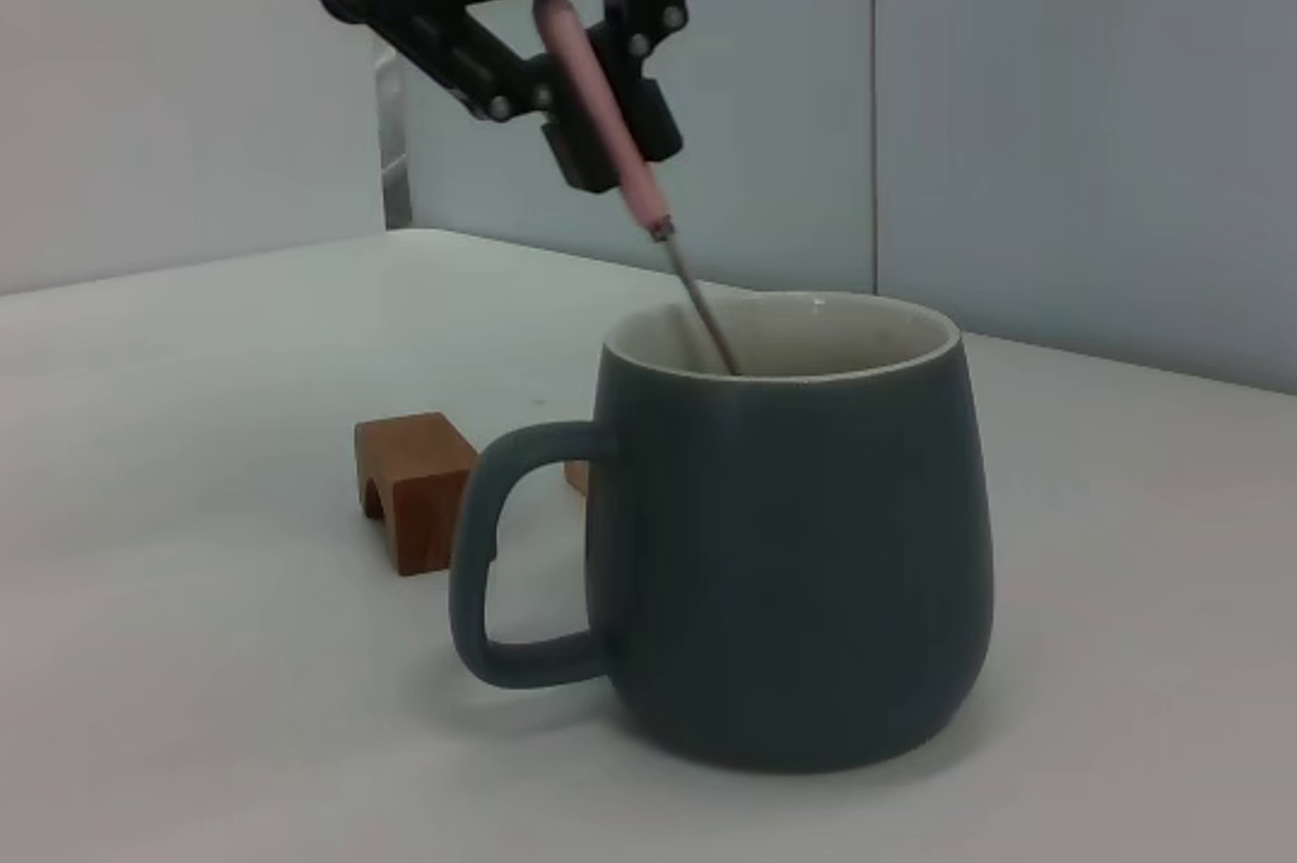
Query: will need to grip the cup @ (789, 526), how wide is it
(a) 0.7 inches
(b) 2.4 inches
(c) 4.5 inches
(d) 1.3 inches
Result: c
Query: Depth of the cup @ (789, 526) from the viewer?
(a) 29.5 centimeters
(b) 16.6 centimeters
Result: a
